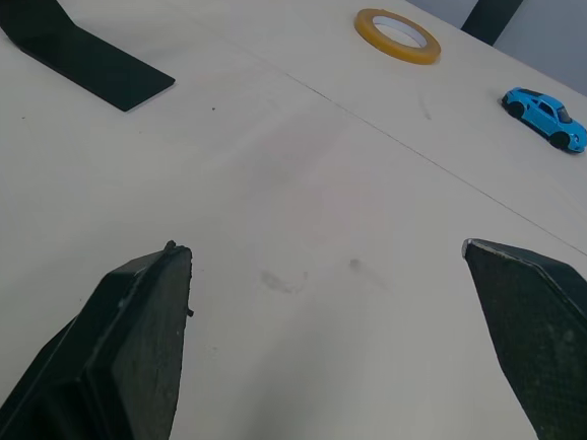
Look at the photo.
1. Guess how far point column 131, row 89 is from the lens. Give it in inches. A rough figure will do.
11 inches
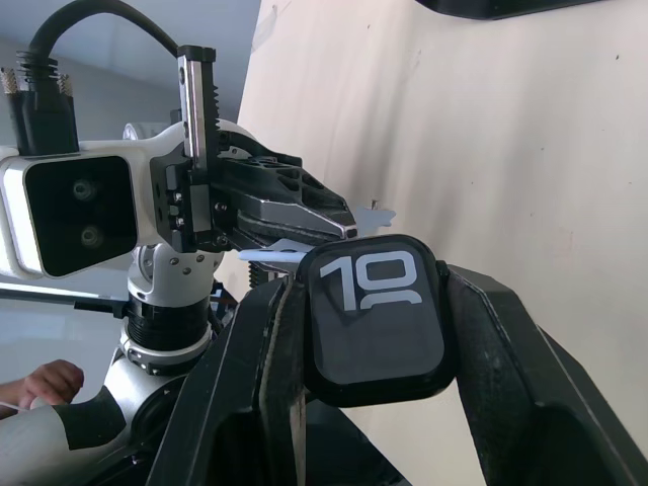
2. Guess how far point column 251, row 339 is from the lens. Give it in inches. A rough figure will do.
3 inches
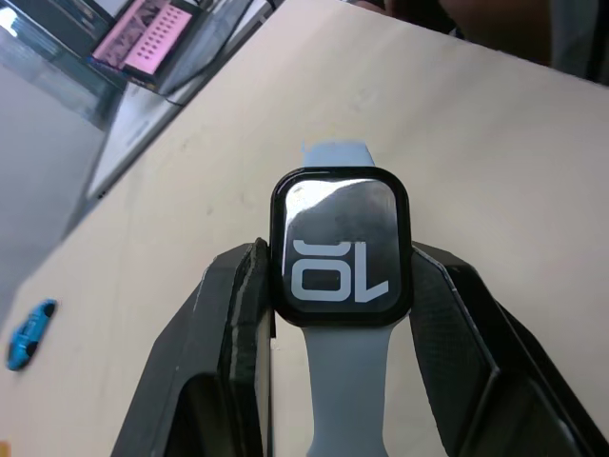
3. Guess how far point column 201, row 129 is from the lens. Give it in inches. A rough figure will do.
21 inches
